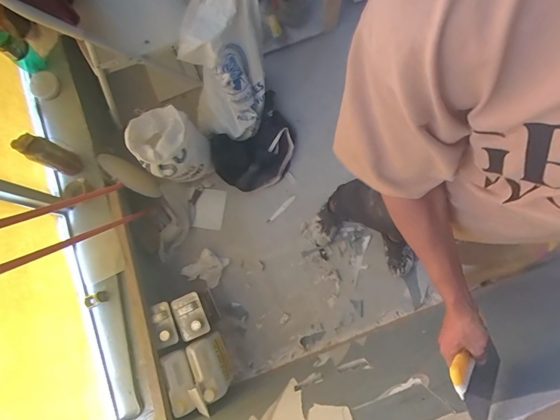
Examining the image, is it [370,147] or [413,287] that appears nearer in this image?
[370,147]

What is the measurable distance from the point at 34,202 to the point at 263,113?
2.912 ft

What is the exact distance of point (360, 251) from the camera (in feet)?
4.619

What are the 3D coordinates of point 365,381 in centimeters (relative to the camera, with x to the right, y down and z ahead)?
(23.8, 47.7, 90.9)

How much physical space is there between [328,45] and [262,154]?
579mm

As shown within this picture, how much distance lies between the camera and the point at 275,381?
122.1 cm

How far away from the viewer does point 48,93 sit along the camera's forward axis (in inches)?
53.39

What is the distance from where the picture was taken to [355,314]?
137.4cm

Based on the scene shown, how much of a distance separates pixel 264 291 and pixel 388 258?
0.546m

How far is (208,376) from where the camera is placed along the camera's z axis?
1.126 metres

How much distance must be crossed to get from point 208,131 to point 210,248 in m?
0.509

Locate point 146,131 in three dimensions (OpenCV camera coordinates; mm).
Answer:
(-481, -282, 1177)

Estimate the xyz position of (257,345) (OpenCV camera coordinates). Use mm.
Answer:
(-92, 563, 1359)

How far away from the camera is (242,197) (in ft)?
4.733

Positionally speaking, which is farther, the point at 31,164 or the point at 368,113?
the point at 31,164

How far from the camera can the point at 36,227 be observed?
106.8 centimetres

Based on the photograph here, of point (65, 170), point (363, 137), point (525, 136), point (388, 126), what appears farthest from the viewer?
point (65, 170)

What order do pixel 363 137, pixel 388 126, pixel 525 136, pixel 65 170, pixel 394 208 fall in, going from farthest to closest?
pixel 65 170 > pixel 394 208 > pixel 363 137 > pixel 388 126 > pixel 525 136

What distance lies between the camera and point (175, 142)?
1.153 m

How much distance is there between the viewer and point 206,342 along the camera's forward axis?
3.925 feet

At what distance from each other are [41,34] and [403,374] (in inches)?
59.80

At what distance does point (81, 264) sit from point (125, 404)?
0.496 meters

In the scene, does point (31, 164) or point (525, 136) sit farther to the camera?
point (31, 164)
